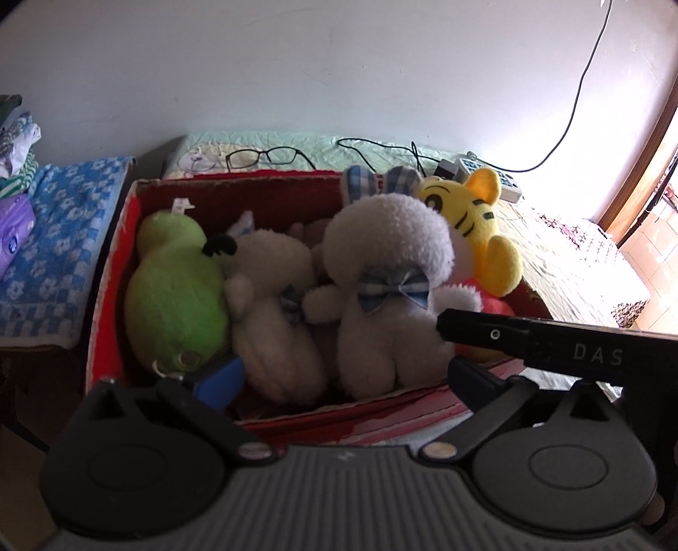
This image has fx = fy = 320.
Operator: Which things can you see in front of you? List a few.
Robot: Stuffed toys, a box, eyeglasses, black cables, folded fabric
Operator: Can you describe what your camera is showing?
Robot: A black gripper is in front of an open red box filled with green, pale and yellow plush toys, with a pair of glasses and some cables on the surface behind it.
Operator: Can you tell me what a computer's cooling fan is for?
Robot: It moves air through the computer to keep its parts from overheating.
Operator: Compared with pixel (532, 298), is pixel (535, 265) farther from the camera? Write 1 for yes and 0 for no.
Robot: 1
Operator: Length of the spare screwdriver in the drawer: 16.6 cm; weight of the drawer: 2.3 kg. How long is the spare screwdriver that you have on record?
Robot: The spare screwdriver is 16.6 cm long.
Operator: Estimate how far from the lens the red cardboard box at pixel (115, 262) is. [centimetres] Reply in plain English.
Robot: About 15.1 cm.
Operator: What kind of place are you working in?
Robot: A room in a home
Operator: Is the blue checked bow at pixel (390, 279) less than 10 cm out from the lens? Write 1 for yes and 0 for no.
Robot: 0
